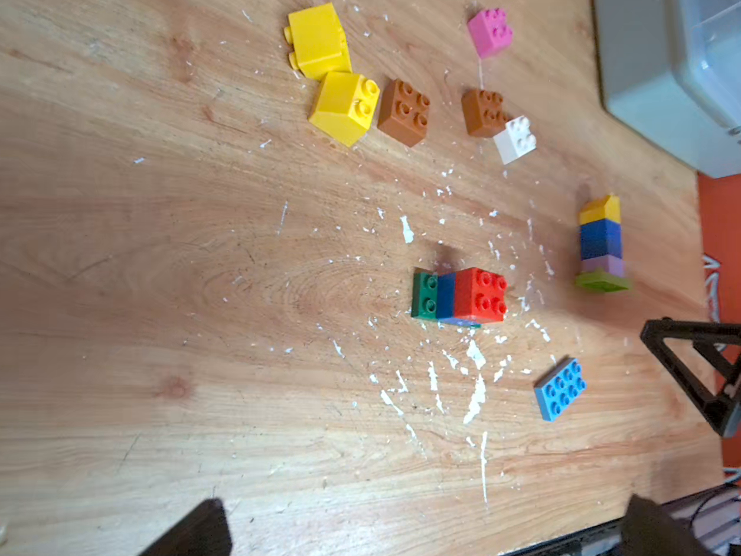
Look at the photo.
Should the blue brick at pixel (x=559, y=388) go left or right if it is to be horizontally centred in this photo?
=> left
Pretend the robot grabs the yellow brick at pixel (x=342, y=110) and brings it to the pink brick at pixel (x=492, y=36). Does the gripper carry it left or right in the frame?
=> right
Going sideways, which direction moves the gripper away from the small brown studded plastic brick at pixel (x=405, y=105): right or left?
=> right
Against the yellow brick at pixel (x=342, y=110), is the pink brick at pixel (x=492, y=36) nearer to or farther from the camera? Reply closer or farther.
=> farther
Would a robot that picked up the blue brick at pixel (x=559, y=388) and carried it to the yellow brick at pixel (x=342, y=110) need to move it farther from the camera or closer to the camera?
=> closer
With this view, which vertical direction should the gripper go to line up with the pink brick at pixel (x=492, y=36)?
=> up
